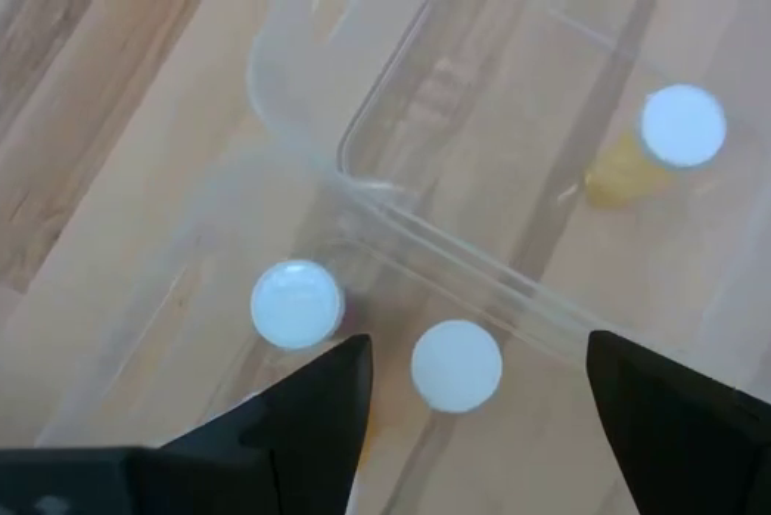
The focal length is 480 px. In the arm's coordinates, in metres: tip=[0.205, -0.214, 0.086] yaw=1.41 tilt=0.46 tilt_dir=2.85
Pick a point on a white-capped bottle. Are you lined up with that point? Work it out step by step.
White-capped bottle: at (456, 366)
Spot straight below the gripper: (461, 347)
Gap right in the picture ≈ -0.001 m
Gap up in the picture ≈ -0.005 m
Picture right, in the arm's axes = (cos(yaw), sin(yaw)) = (cos(1.41), sin(1.41)) = (0.160, 0.987)
Picture up, in the arm's axes = (-sin(yaw), cos(yaw)) = (-0.987, 0.160)
Move = gap right × picture right + gap up × picture up = -0.001 × (0.160, 0.987) + (-0.005) × (-0.987, 0.160) = (0.005, -0.002) m
Goal = tip + move = (0.205, -0.214) + (0.005, -0.002) = (0.210, -0.216) m
Length of the move = √(0.005² + (-0.002)²) = 0.005 m
Lined up (within 0.02 m)? 0.005 < 0.02, so yes
